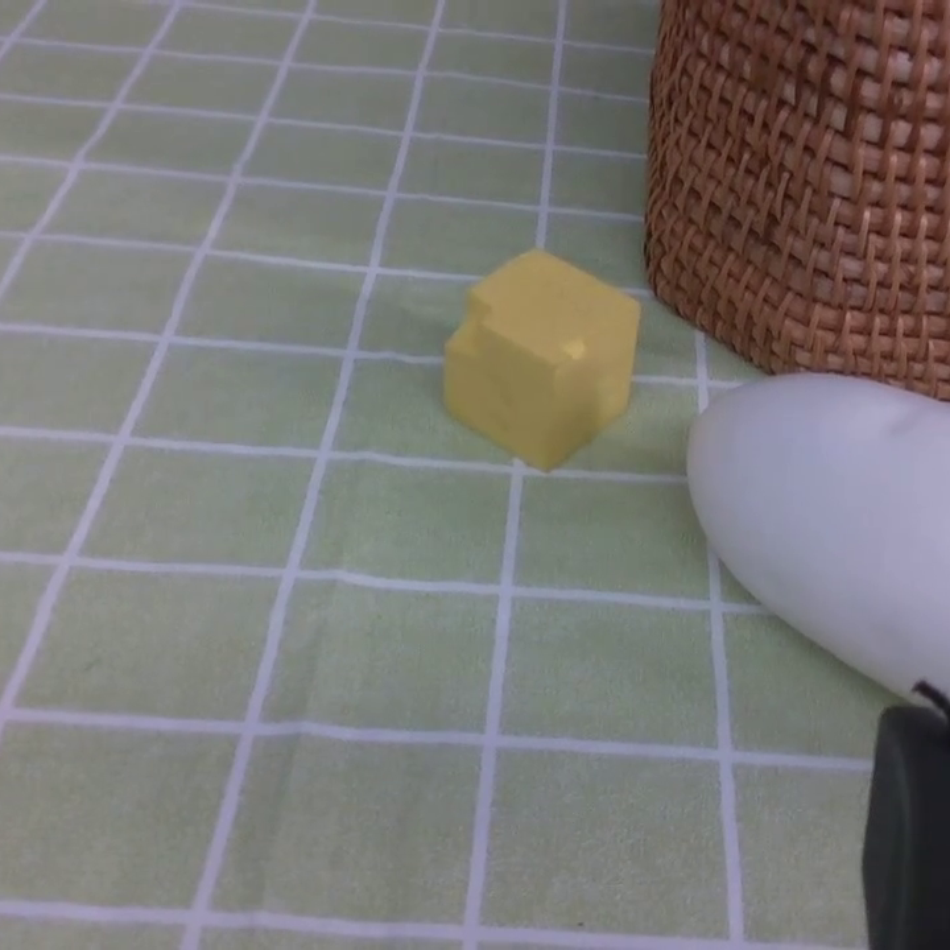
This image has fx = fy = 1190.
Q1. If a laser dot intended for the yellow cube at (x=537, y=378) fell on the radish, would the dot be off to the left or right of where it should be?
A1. right

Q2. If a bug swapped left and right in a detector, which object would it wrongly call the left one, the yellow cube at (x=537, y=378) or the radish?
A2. the radish

